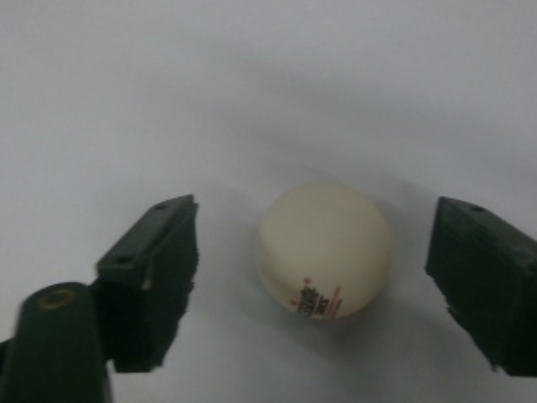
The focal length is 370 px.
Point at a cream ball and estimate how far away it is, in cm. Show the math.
Location: (324, 251)
Edge pixels: (324, 182), (324, 318)
Apparent span = 318 - 182 = 136 px
Physical span: about 3.7 cm
Depth = focal length * physical span / apparent span = 370 * 3.7 / 136 = 10.1 cm
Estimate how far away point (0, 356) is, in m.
0.06
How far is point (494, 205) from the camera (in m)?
0.13
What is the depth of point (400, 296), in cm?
12.3
